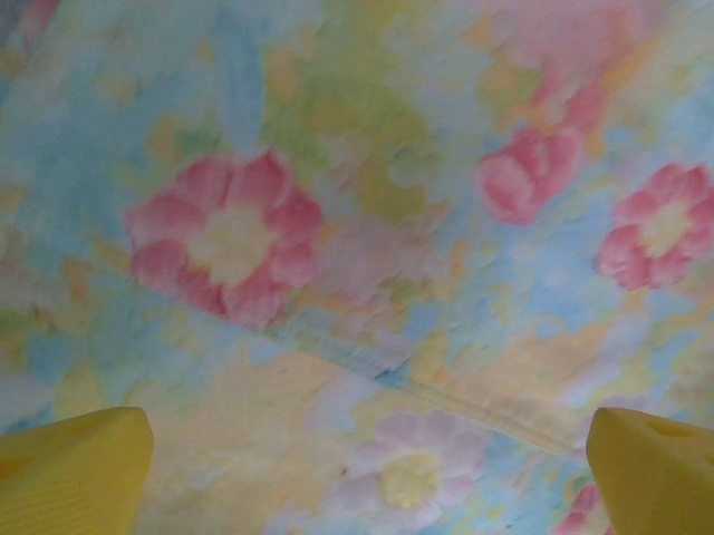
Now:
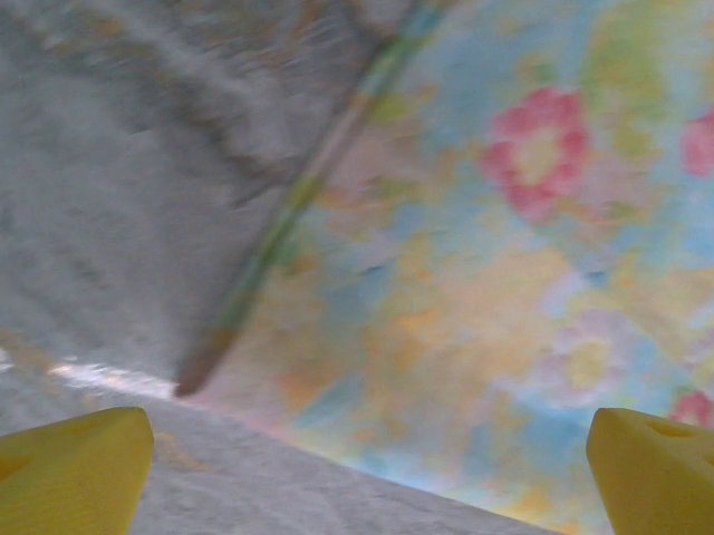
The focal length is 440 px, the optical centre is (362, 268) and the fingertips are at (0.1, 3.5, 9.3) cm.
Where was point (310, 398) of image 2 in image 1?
out of view
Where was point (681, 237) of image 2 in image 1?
[516, 302]
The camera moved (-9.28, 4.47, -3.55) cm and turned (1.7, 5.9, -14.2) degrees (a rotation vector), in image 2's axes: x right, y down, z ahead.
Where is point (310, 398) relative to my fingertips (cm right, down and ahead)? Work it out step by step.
Same point in image 1: out of view, so can't triangulate
Depth by eye ≈ 13.6 cm
Right of the camera = (x − centre x) × depth ÷ focal length = (310 − 362) × 13.6 ÷ 440 = -1.6 cm
Down from the camera = (y − centre y) × depth ÷ focal length = (398 − 268) × 13.6 ÷ 440 = 4.0 cm
From the fingertips = (right, down, depth) − fingertips = (-1.6, 4.0, 13.6) − (0.1, 3.5, 9.3) = (-1.7, 0.5, 4.3) cm
Between the fingers? no
